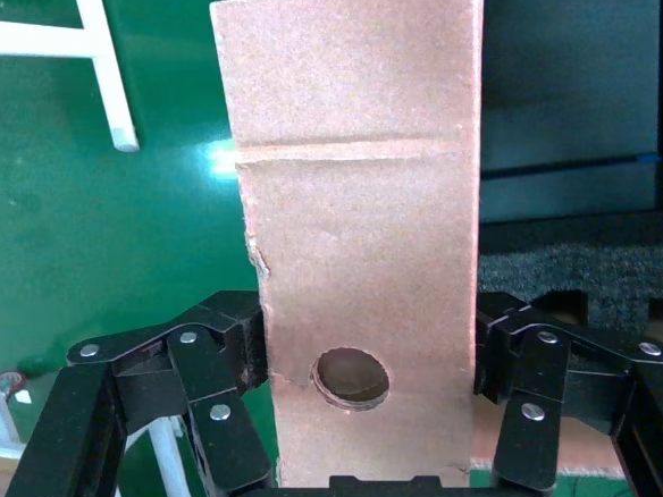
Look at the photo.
### For my depth test, please say which of the spot at (565, 212) and the spot at (108, 114) is the farther object.
the spot at (108, 114)

### Is the spot at (82, 7) more distant from the camera than 0.5 m?
yes

### Is the spot at (63, 62) nearer the camera than the spot at (53, 352), or is it the reverse?
the spot at (63, 62)

### From the spot at (53, 352), how far is the spot at (82, 7)?
1.120 m

### I'm trying to figure out if the spot at (156, 78) or the spot at (606, 173) is closer to the camera. Which?
the spot at (606, 173)

